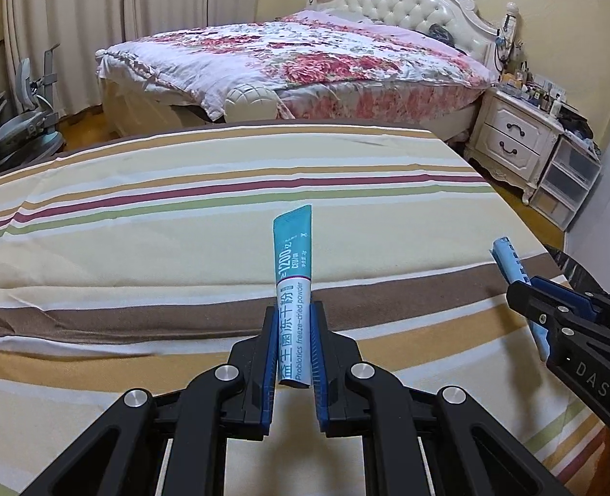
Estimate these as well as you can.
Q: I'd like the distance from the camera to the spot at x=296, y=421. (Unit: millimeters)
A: Approx. 129 mm.
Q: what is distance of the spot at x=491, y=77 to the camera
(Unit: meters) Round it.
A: Approx. 1.22 m.
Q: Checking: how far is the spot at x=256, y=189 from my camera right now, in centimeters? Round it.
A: Approx. 25 cm.
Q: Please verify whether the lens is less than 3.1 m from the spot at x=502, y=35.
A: Yes.
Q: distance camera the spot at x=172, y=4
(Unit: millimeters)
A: Approx. 1751 mm.
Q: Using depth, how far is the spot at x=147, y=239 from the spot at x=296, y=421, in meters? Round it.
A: Approx. 0.16 m.
